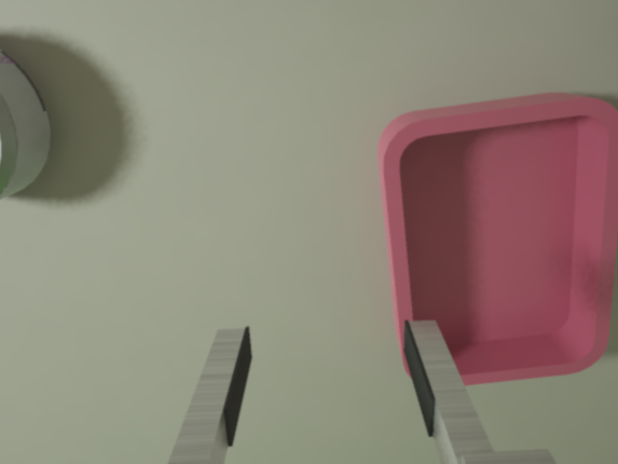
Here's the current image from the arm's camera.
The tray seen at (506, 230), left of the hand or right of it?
right
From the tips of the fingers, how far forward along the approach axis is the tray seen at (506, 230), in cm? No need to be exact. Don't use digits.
ten centimetres
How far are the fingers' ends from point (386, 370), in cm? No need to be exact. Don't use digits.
fifteen centimetres
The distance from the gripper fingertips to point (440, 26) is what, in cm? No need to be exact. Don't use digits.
sixteen centimetres
